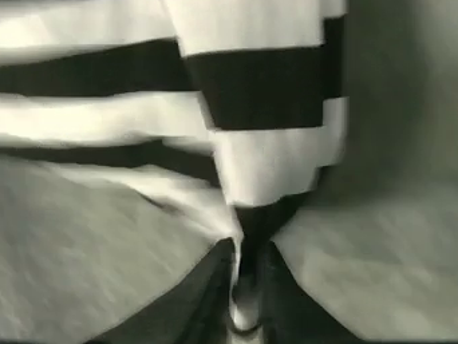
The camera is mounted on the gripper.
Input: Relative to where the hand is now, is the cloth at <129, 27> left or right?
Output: left
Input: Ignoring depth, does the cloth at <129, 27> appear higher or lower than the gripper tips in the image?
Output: higher
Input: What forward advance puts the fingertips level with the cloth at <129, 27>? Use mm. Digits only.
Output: 85
